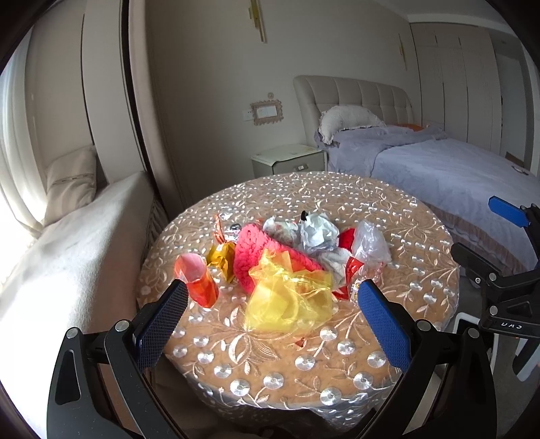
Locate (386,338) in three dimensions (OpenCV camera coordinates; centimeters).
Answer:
(5.2, 5.1, 7.3)

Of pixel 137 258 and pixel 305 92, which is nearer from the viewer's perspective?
pixel 137 258

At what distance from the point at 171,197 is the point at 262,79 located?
1.177m

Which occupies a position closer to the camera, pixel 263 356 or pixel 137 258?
pixel 263 356

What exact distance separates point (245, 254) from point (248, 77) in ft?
5.076

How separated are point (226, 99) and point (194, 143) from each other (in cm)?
41.3

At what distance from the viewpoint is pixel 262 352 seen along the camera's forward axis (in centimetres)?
25.2

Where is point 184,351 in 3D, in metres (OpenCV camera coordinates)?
(-0.133, 0.192, 0.258)

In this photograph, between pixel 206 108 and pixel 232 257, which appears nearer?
pixel 232 257

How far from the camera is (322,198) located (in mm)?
613

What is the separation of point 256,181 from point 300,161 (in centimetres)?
75.1

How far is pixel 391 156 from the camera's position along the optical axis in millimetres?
1058

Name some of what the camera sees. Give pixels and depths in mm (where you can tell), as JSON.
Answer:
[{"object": "bench", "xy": [84, 248]}, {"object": "nightstand", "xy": [291, 161], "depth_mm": 1414}, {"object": "orange cup", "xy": [199, 283], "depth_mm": 252}, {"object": "bed", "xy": [456, 168]}, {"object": "yellow film", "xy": [287, 297]}]

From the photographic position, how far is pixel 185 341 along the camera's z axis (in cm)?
27.4

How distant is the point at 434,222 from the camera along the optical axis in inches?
16.60

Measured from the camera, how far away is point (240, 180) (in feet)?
5.571

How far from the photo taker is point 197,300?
279 mm

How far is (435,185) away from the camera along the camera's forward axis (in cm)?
81.2
